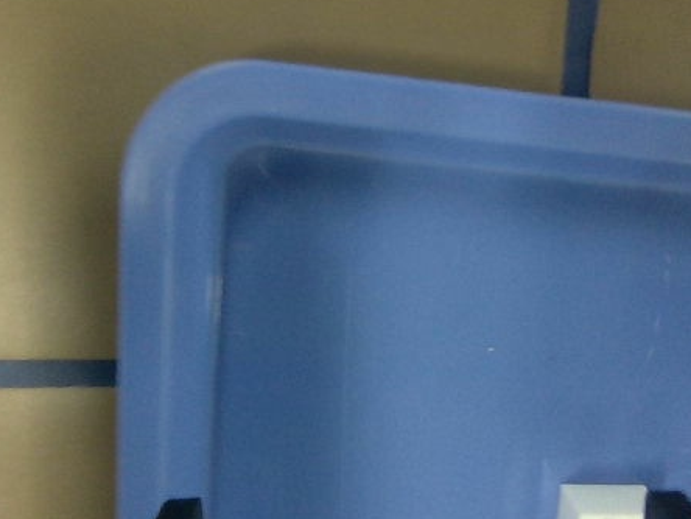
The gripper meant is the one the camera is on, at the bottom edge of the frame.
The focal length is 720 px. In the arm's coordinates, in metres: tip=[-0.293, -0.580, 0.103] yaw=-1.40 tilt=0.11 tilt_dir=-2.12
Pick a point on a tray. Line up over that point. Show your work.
Tray: pixel (417, 306)
Going straight down, the gripper lands at: (372, 355)
Offset right in the image: about 0.016 m
Offset up in the image: about 0.018 m
Image right, in the arm's axes = (cos(yaw), sin(yaw)) = (cos(-1.40), sin(-1.40)) = (0.170, -0.985)
Image up, in the arm's axes = (-sin(yaw), cos(yaw)) = (0.985, 0.170)
Move = offset right * image right + offset up * image up = 0.016 * (0.170, -0.985) + 0.018 * (0.985, 0.170) = (0.020, -0.013) m
Target = tip + move = (-0.293, -0.580) + (0.020, -0.013) = (-0.273, -0.593) m
Distance to move = sqrt(0.020^2 + (-0.013)^2) = 0.024 m
Already lined up (within 0.02 m)? 0.024 >= 0.02, so no
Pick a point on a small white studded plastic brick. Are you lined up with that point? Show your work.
Small white studded plastic brick: pixel (601, 516)
Going straight down, the gripper lands at: (372, 355)
Offset right in the image: about 0.088 m
Offset up in the image: about -0.068 m
Image right, in the arm's axes = (cos(yaw), sin(yaw)) = (cos(-1.40), sin(-1.40)) = (0.170, -0.985)
Image up, in the arm's axes = (-sin(yaw), cos(yaw)) = (0.985, 0.170)
Move = offset right * image right + offset up * image up = 0.088 * (0.170, -0.985) + (-0.068) * (0.985, 0.170) = (-0.052, -0.098) m
Target = tip + move = (-0.293, -0.580) + (-0.052, -0.098) = (-0.345, -0.678) m
Distance to move = sqrt((-0.052)^2 + (-0.098)^2) = 0.111 m
Lined up (within 0.02 m)? 0.111 >= 0.02, so no
